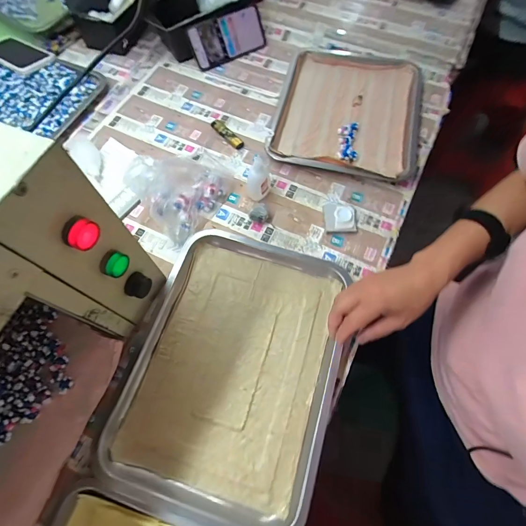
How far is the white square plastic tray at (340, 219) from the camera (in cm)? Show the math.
Edge pixels: (323, 217), (356, 217)
Real size ≈ 5.4 cm
Apparent size = 356 − 323 = 33 px
Focal length ≈ 320 px
Depth = focal length × real size ÷ apparent size = 320 × 5.4 ÷ 33 = 52.4 cm
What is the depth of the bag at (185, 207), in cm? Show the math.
Edge pixels: (134, 159), (199, 228)
Real size ≈ 15.1 cm
Apparent size = √((199 − 134)² + (228 − 159)²) = 95 px
Depth = focal length × real size ÷ apparent size = 320 × 15.1 ÷ 95 = 50.9 cm
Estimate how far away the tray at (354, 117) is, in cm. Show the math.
Edge pixels: (281, 99), (420, 126)
Real size ≈ 26.6 cm
Apparent size = √((420 − 281)² + (126 − 99)²) = 142 px
Depth = focal length × real size ÷ apparent size = 320 × 26.6 ÷ 142 = 59.9 cm
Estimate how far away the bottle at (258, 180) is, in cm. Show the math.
Edge pixels: (257, 153), (257, 201)
Real size ≈ 7.8 cm
Apparent size = 201 − 153 = 48 px
Depth = focal length × real size ÷ apparent size = 320 × 7.8 ÷ 48 = 52.0 cm
